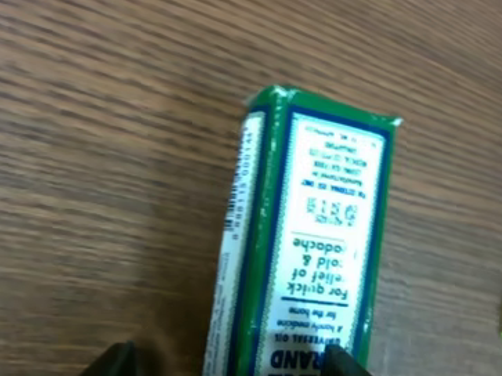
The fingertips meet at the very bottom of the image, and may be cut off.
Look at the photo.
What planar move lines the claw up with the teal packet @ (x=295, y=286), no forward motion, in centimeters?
Right 1.4 cm, up 1.9 cm.
